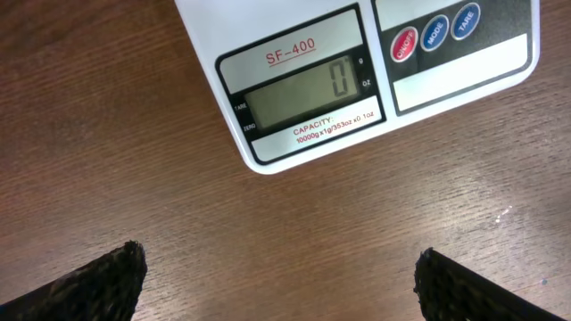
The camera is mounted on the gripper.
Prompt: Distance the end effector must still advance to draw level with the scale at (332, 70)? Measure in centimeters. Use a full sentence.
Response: Counting only the direction the gripper points, the scale at (332, 70) is ahead of the jaw tips by 6.8 cm.

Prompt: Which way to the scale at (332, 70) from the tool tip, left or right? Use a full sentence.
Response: Aligning the TCP with the scale at (332, 70) requires a shift to the right.

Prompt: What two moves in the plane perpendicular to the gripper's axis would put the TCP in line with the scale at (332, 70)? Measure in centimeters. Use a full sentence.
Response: In the tool frame, pointing the fingers straight at the scale at (332, 70) calls for a shift of 2.2 cm right and 5.1 cm up.

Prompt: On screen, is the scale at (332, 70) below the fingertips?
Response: No.

